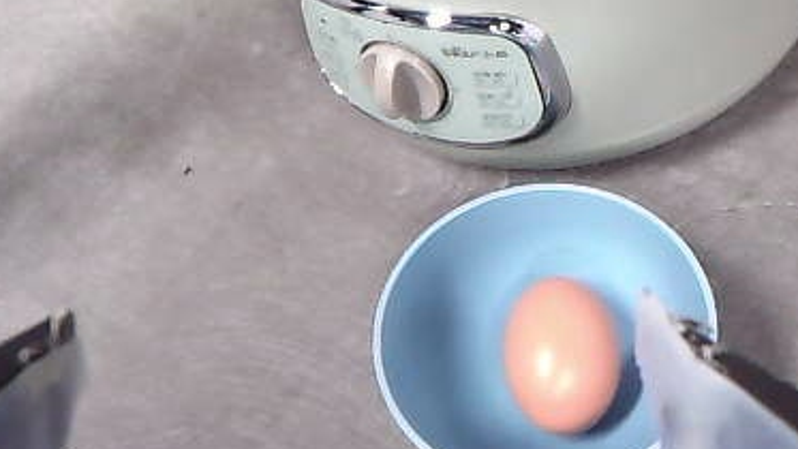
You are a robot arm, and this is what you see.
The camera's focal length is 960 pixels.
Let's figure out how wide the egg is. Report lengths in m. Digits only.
0.043

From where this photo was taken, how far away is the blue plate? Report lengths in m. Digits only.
0.371

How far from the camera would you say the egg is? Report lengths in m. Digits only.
0.351

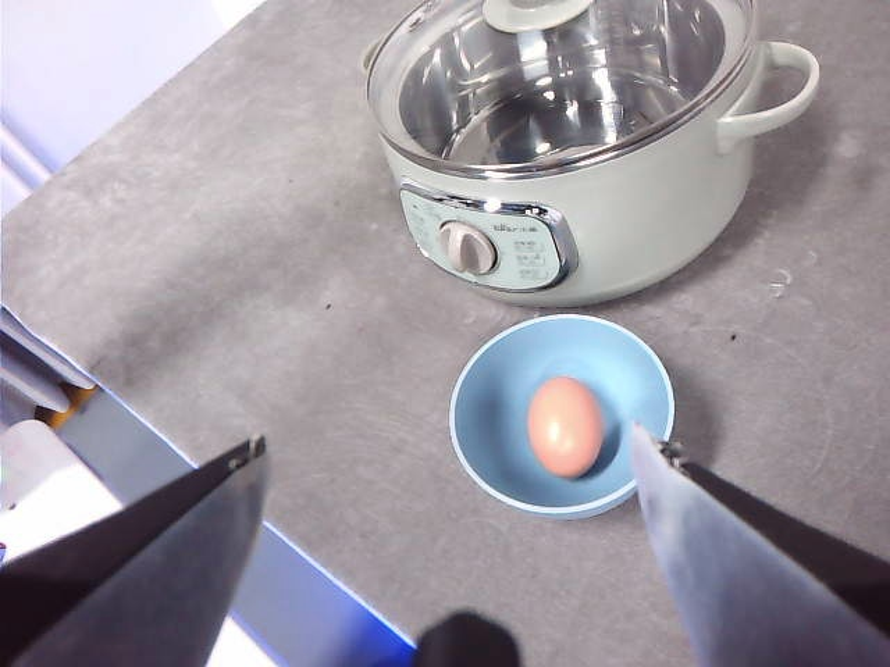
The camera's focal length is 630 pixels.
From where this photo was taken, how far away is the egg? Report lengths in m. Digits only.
0.349

